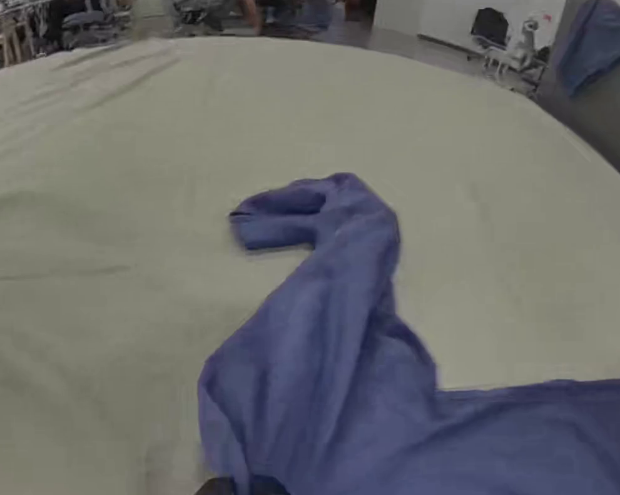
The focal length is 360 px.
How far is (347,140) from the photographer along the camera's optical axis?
0.46 meters

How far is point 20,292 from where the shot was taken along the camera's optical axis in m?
0.21

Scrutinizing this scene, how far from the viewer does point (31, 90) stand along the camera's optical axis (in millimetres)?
564

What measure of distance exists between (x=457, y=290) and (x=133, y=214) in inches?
11.20

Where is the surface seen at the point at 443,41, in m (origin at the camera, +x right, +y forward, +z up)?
(2.836, 6.402, 4.251)

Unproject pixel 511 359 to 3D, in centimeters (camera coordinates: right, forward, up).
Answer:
(16.1, 24.5, -7.7)

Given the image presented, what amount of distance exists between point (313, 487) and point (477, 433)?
109 mm

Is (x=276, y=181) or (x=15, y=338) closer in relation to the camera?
(x=15, y=338)

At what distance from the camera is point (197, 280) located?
244 millimetres

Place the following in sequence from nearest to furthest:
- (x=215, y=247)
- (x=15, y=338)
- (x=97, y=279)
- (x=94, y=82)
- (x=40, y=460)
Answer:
(x=40, y=460) < (x=15, y=338) < (x=97, y=279) < (x=215, y=247) < (x=94, y=82)

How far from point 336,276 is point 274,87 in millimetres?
474

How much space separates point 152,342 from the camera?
0.20 m

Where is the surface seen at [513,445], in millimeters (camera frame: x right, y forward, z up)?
(137, 182, -114)

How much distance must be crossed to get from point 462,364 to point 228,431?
17.2 centimetres

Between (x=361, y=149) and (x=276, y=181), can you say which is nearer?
(x=276, y=181)

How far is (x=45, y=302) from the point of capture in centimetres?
20.4

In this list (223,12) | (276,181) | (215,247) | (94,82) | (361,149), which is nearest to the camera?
(215,247)

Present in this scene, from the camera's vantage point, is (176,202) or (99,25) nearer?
(176,202)

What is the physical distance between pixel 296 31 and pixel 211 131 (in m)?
4.20

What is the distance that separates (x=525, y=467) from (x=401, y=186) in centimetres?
29.9

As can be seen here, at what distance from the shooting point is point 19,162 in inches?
13.45

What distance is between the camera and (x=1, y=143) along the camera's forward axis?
1.254ft

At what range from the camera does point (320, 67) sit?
762mm
